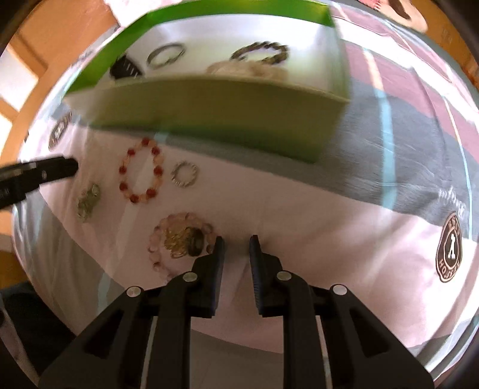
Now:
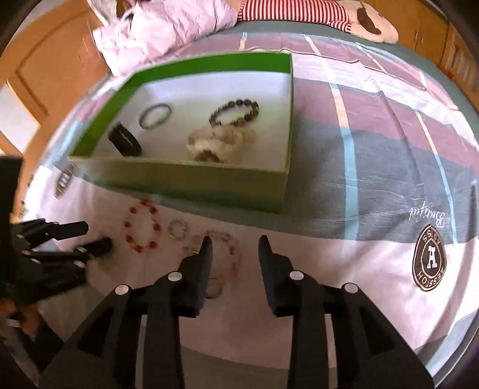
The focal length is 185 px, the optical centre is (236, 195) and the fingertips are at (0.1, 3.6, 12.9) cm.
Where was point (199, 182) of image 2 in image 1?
[220, 112]
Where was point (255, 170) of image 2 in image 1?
[304, 91]
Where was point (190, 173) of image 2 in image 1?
[209, 97]
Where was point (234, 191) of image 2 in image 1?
[267, 126]
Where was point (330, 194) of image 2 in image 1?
[368, 153]
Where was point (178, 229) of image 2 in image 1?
[185, 173]
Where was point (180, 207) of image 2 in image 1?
[191, 147]
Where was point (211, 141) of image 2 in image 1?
[236, 70]
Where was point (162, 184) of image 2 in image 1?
[170, 118]
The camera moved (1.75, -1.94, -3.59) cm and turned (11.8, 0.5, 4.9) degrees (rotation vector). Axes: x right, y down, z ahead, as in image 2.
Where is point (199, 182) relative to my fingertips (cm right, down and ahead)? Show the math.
In image 1: (220, 112)
Lens distortion: too large to triangulate
Estimated depth ~ 15.1 cm
Right of the camera = (x - centre x) * depth / focal length = (199 - 236) * 15.1 / 185 = -3.0 cm
Down from the camera = (y - centre y) * depth / focal length = (182 - 195) * 15.1 / 185 = -1.1 cm
From the fingertips = (right, down, depth) - fingertips = (-3.0, -1.1, 15.1) - (0.1, 3.6, 12.9) = (-3.1, -4.7, 2.2) cm
Between the fingers? no
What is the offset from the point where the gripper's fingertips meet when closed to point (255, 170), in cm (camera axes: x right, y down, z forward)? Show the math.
In image 1: (304, 91)
Lens distortion: too large to triangulate
Estimated depth ~ 11.7 cm
Right of the camera = (x - centre x) * depth / focal length = (255 - 236) * 11.7 / 185 = 1.2 cm
Down from the camera = (y - centre y) * depth / focal length = (170 - 195) * 11.7 / 185 = -1.6 cm
From the fingertips = (right, down, depth) - fingertips = (1.2, -1.6, 11.7) - (0.1, 3.6, 12.9) = (1.1, -5.2, -1.2) cm
Between the fingers? no
